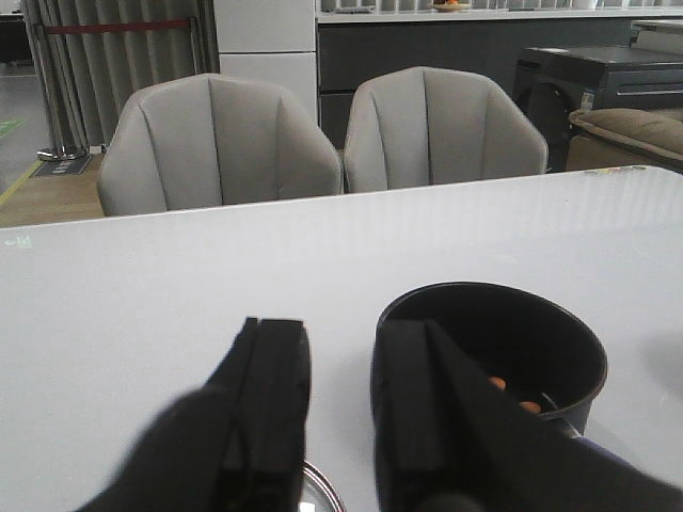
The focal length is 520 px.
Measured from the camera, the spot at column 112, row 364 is 520 mm away.
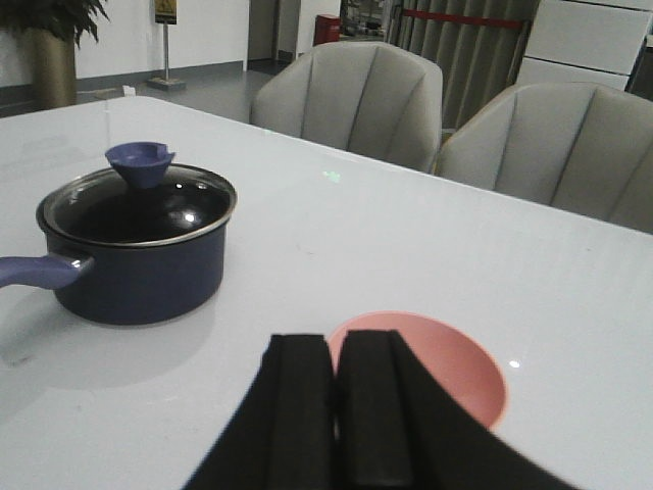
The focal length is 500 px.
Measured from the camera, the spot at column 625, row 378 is 473 mm away.
